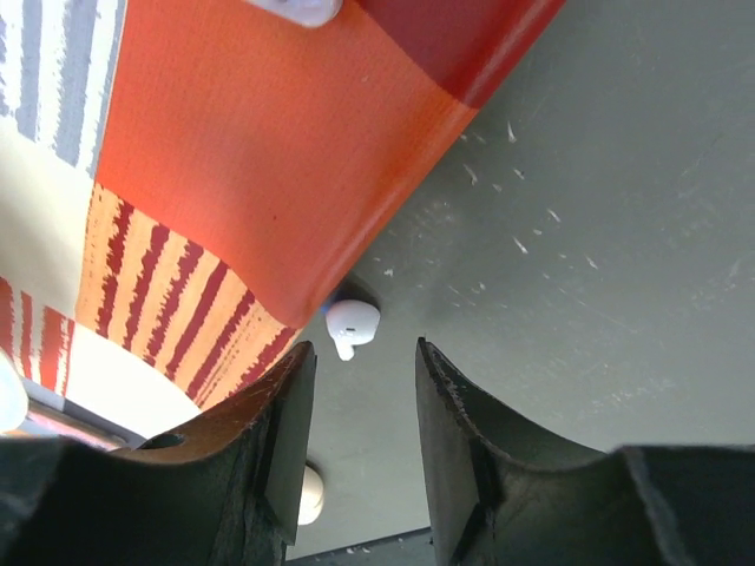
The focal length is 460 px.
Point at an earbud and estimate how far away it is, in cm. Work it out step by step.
Pixel: (352, 321)
Edge pixels: (331, 336), (379, 315)
Size in the image = sqrt((379 - 331)**2 + (336 - 315)**2) = 52 px
Real size ~ 1.7 cm
Depth = focal length * real size / size in the image = 460 * 1.7 / 52 = 15.0 cm
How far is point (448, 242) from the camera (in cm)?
13.4
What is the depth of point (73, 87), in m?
0.128
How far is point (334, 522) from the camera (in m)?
0.294
